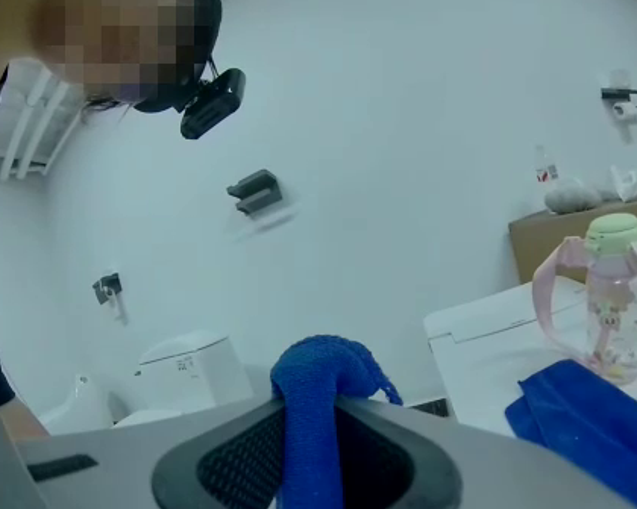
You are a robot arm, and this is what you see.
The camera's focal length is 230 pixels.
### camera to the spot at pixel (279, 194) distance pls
84.2 cm

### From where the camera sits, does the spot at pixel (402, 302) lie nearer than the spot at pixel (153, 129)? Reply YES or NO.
YES

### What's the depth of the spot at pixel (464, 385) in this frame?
27.0 cm

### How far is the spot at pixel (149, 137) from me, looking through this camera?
104.0 cm

